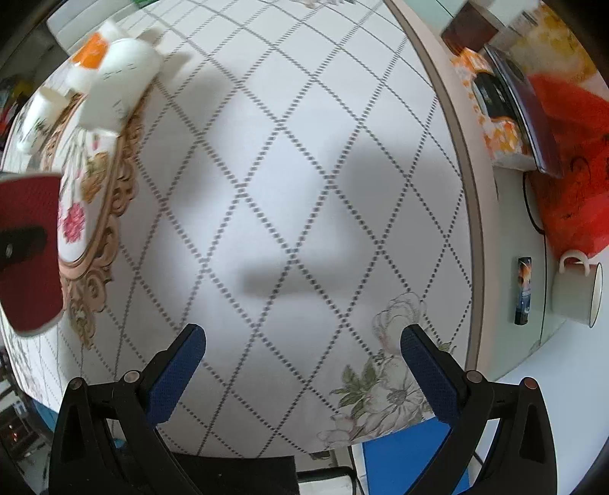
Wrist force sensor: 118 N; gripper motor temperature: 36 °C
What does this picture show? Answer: It shows a gripper above a mostly empty, diamond-patterned table with cups at the left and household clutter beyond its right edge.
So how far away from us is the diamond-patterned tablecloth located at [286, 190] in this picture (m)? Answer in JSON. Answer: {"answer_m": 0.147}
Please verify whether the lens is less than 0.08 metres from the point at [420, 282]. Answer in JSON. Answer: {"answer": false}
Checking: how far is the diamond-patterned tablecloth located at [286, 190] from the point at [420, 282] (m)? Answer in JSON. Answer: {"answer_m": 0.114}
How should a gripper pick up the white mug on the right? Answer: Grip it gently by the handle.
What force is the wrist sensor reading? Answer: The wrist force sensor reads 118 N.
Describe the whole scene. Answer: A white table covered with a dotted diamond pattern and printed flowers fills most of the view, and its middle is clear. Some white cups and a dark red object sit along the left side, while a white mug, a red plastic bag and other clutter lie off to the right. Two dark gripper fingers with blue pads reach in from the bottom.
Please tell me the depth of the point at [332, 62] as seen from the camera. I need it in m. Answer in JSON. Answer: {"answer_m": 0.133}
